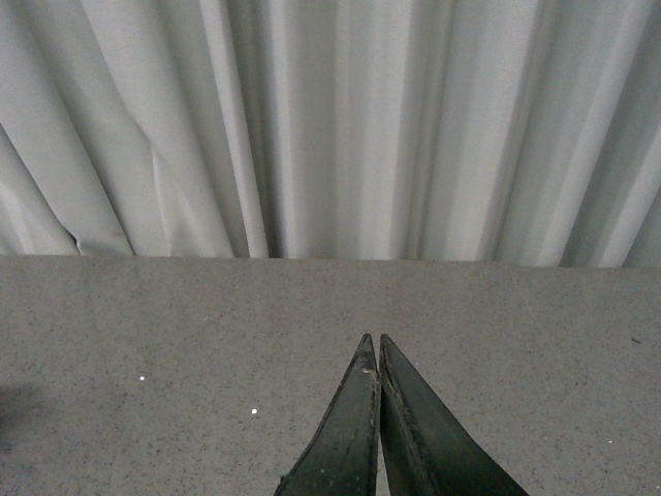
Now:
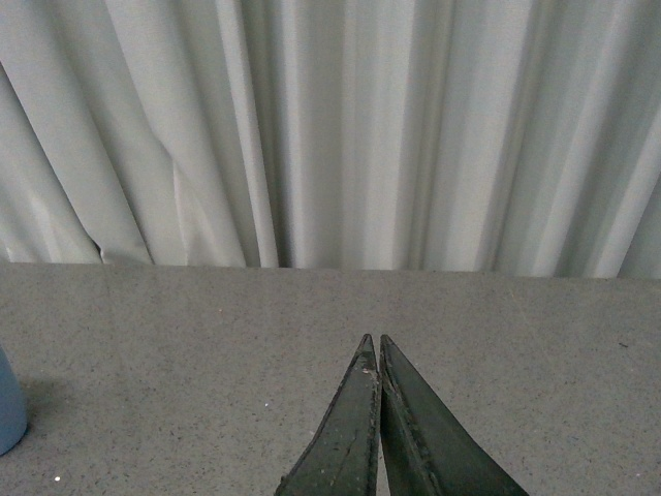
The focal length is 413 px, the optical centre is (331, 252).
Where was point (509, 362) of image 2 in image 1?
[515, 360]
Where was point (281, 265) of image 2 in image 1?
[271, 254]
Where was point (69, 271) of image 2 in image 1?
[44, 263]
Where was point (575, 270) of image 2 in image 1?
[581, 259]
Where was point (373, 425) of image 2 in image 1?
on the gripper
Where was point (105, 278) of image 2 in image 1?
[82, 271]
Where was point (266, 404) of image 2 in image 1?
[254, 411]
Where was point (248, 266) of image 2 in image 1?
[236, 256]
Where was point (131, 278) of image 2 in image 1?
[110, 271]
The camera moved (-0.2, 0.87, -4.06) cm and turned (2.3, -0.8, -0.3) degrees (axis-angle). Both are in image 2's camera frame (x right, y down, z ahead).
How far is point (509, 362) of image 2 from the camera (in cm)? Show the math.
Same point in image 1: (515, 360)
Lens distortion: small
Without the rotation = (515, 360) rotated by (-2.3, 0.8, 0.3) degrees = (524, 380)
Parallax in y = 380 - 362 = 18 px
Pixels from centre = 380 - 252 = 128 px
Depth = (focal length · move down - pixels from centre · move ahead) / parallax = (413 · 0.87 - 128 · (-4.06)) / 18 = (359.31 - (-519.68)) / 18 = 878.99 / 18 = 48.8 cm
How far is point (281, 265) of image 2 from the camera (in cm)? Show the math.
Same point in image 1: (271, 254)
Lens distortion: small
Without the rotation = (271, 254) rotated by (-2.3, 0.8, 0.3) degrees = (277, 270)
Parallax in y = 270 - 265 = 5 px, too small to triangulate
Estimated depth ≈ 71.2 cm
